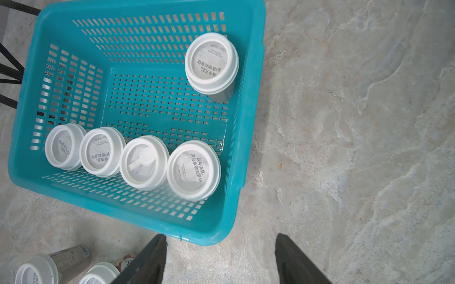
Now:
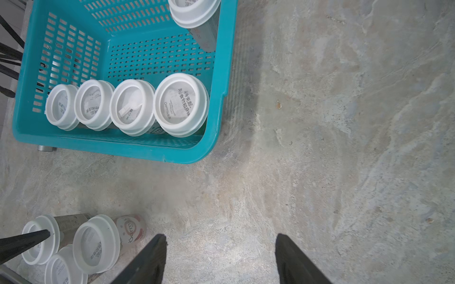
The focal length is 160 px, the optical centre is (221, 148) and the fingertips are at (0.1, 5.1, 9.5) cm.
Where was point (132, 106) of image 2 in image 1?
[142, 161]
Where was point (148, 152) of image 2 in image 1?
[162, 225]
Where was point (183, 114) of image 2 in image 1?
[195, 179]
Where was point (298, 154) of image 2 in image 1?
[295, 214]
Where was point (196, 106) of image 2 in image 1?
[210, 179]
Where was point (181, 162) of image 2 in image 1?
[197, 243]
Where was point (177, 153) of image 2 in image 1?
[195, 234]
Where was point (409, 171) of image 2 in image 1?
[386, 242]
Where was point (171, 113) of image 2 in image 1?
[183, 177]
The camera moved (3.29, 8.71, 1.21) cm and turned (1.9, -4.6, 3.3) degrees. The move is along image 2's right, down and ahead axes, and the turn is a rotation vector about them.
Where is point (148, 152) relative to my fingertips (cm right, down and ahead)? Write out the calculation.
Match in image 1: (162, 225)
Lens distortion: small
With the camera's turn undone = (162, 225) rotated by (-1.9, 4.6, -3.3) degrees = (180, 233)
Shift in y = 233 - 152 = 81 px
Pixels from centre = 233 - 148 = 85 px
Depth = (focal length × move down - pixels from centre × move ahead) / shift = (160 × 8.71 - 85 × 1.21) / 81 = (1393.6 - 102.85) / 81 = 1290.75 / 81 = 15.9 cm
Right of the camera = (x - centre x) × depth / focal length = (148 - 221) × 15.9 / 160 = -7.3 cm
Down from the camera = (y - centre y) × depth / focal length = (152 - 148) × 15.9 / 160 = 0.4 cm
From the fingertips = (right, down, depth) - fingertips = (-7.3, 0.4, 15.9) - (0.1, 5.1, 9.5) = (-7.4, -4.7, 6.4) cm
Between the fingers? no
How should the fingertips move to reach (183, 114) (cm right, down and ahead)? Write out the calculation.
Match in image 1: (195, 179)
Lens distortion: small
With the camera's turn undone = (195, 179) rotated by (-1.9, 4.6, -3.3) degrees = (210, 185)
Shift in y = 185 - 114 = 71 px
Pixels from centre = 185 - 148 = 37 px
Depth = (focal length × move down - pixels from centre × move ahead) / shift = (160 × 8.71 - 37 × 1.21) / 71 = (1393.6 - 44.77) / 71 = 1348.83 / 71 = 19.0 cm
Right of the camera ≈ -4.5 cm
Down from the camera ≈ -3.8 cm
From the fingertips = (right, down, depth) - fingertips = (-4.5, -3.8, 19.0) - (0.1, 5.1, 9.5) = (-4.6, -8.9, 9.5) cm
Between the fingers? no
